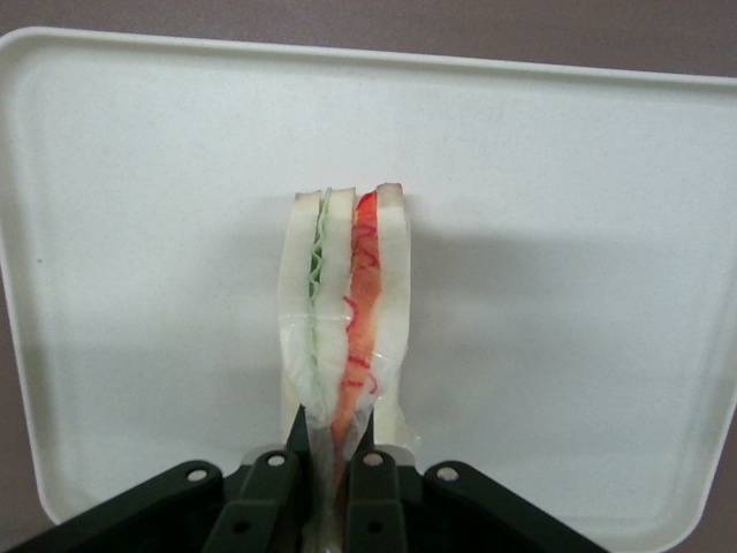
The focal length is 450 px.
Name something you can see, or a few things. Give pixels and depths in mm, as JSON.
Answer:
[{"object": "layered wedge sandwich", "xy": [344, 327], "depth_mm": 140}]

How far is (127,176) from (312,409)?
6.07 inches

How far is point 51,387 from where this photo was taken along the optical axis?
0.785 ft

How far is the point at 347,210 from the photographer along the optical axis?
158 millimetres

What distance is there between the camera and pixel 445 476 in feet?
0.35

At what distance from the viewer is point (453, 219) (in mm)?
222

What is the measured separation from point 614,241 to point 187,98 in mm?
219

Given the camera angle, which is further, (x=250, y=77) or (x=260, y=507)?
(x=250, y=77)

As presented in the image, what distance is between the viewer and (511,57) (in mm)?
203

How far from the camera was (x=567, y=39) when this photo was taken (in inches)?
7.93

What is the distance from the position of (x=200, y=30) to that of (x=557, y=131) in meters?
0.17

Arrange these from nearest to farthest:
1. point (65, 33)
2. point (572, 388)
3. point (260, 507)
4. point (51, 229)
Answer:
point (260, 507) < point (65, 33) < point (51, 229) < point (572, 388)

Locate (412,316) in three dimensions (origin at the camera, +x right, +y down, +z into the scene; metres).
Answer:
(0.022, 0.018, 0.235)

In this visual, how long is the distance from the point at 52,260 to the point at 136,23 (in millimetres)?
120

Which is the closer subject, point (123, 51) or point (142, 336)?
point (123, 51)

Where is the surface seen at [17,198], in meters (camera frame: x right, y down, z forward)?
(-0.169, -0.040, 0.212)

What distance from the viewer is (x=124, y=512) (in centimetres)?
9.6

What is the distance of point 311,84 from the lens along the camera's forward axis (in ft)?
0.67
